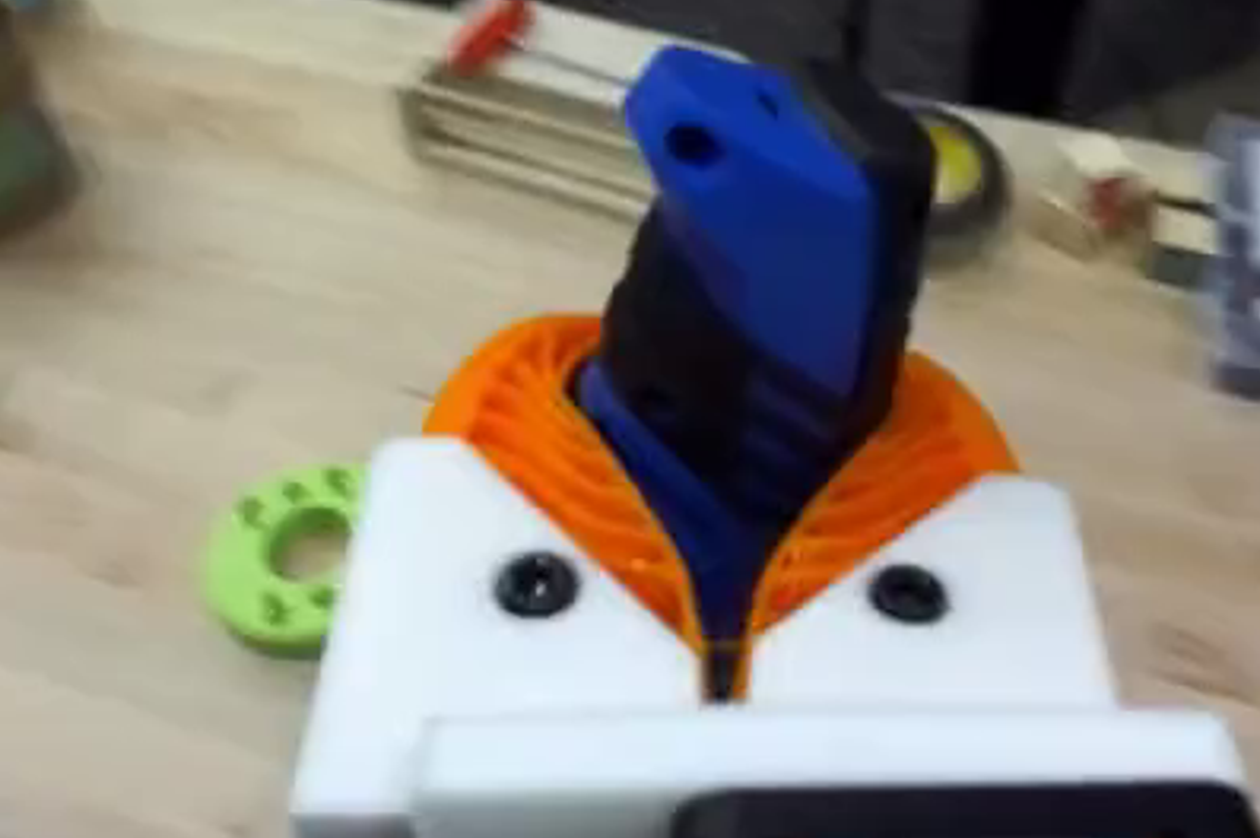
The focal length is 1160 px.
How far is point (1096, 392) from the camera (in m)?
0.588
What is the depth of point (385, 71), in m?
0.778
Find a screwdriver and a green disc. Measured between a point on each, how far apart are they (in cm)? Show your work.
Screwdriver: pixel (496, 33), depth ≈ 69.4 cm
Green disc: pixel (277, 607), depth ≈ 48.8 cm
Offset across the image ≈ 29.0 cm
Depth offset = 69.4 - 48.8 = 20.6 cm
Total distance = √(offset across the image² + depth offset²) = √(29.0² + 20.6²) = 35.6 cm
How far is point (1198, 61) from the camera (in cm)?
219.5
